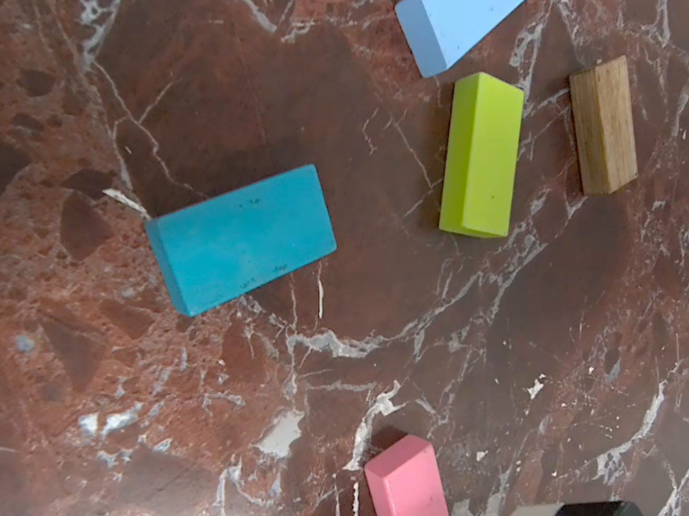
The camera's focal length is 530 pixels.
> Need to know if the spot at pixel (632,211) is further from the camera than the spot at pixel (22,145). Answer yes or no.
Yes.
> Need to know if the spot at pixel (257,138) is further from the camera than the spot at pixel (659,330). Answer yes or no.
No.
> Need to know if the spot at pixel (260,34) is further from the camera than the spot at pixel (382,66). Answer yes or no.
No.
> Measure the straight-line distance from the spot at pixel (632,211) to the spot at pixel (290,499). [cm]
26.4 cm.
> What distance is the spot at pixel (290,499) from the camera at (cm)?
19.9 cm.
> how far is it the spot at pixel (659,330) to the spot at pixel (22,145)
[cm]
37.8 cm.
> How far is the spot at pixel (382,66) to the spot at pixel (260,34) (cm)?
5.4 cm.
